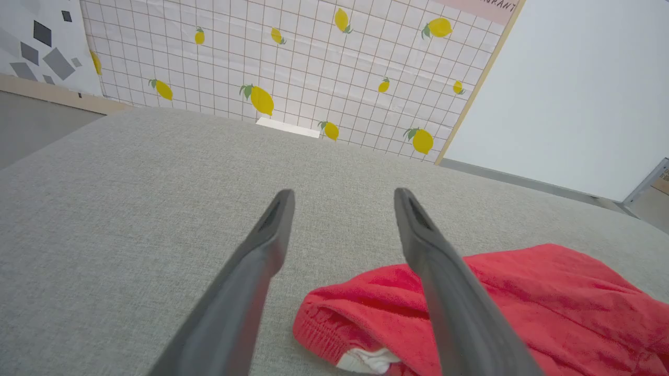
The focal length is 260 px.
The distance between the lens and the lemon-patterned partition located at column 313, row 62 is 81.3 centimetres.
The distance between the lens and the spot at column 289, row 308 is 18.6 centimetres.
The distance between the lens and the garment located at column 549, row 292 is 20.9 centimetres.
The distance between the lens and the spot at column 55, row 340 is 13.9 centimetres.
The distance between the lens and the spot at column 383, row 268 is 21.6 centimetres.
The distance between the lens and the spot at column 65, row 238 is 19.3 centimetres.
